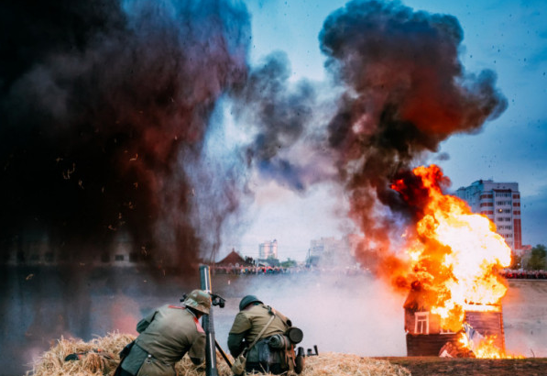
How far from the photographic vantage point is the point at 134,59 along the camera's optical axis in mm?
22339

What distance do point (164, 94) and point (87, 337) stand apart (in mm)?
13653

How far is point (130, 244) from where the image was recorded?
25.8m

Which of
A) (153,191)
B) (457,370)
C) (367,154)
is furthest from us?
(367,154)

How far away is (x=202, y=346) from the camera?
28.0 feet

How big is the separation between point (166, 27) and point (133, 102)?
4.11 metres

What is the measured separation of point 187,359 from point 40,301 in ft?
61.6

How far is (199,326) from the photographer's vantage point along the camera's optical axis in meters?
9.48

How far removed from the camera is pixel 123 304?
98.2 feet

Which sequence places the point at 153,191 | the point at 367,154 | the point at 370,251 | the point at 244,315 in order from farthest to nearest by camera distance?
the point at 370,251 → the point at 367,154 → the point at 153,191 → the point at 244,315

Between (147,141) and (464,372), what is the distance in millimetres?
18153

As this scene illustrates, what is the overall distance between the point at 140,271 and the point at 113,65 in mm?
13180

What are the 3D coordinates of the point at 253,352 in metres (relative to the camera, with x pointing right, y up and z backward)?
(-0.40, -3.29, -8.88)

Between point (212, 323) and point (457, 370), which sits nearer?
point (212, 323)

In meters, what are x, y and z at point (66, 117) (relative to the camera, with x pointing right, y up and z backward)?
(-9.79, 3.30, -21.21)

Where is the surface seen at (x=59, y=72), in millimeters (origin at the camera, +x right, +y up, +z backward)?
(-9794, 5245, -20550)

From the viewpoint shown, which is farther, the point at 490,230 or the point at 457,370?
the point at 490,230

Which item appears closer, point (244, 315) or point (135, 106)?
point (244, 315)

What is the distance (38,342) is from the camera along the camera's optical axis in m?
22.7

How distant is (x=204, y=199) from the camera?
26261mm

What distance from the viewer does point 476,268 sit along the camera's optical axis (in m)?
19.7

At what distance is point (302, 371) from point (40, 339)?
19282mm

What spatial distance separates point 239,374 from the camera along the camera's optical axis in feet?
28.8
